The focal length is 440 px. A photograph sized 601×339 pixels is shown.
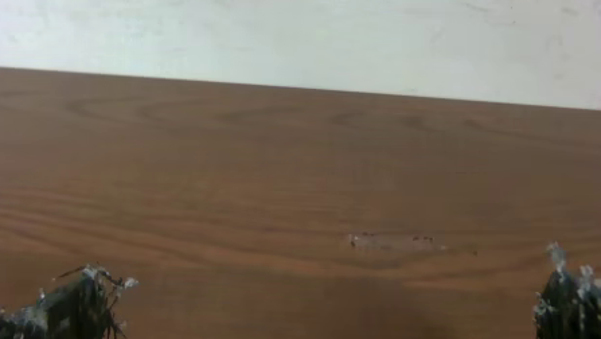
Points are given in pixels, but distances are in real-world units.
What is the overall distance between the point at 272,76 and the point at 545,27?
1.189 feet

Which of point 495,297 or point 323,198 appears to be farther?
point 323,198

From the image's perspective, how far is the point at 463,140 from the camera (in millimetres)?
510

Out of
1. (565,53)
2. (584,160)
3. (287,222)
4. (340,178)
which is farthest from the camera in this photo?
(565,53)

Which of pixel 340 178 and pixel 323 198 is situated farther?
pixel 340 178

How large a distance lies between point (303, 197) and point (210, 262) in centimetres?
11.2

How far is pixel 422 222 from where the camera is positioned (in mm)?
381

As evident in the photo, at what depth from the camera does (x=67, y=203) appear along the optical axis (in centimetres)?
38.7

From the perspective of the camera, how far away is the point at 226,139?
490 mm

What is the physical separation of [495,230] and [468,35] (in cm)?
29.5

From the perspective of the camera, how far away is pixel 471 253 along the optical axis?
0.35m

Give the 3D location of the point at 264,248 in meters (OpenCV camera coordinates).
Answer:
(-0.029, 0.062, 0.350)

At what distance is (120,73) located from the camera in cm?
62.9

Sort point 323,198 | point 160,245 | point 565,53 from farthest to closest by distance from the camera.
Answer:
point 565,53 > point 323,198 > point 160,245

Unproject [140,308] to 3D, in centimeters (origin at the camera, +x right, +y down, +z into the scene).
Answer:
(-10.7, 9.3, 29.7)

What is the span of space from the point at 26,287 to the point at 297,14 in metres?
0.42

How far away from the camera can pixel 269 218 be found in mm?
380

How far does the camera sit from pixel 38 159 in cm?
44.5

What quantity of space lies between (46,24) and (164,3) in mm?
176

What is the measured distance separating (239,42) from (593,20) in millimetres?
456

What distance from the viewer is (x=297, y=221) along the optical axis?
378 millimetres

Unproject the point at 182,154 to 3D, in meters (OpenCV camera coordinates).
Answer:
(-0.124, -0.017, 0.462)

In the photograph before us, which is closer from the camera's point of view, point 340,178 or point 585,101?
point 340,178
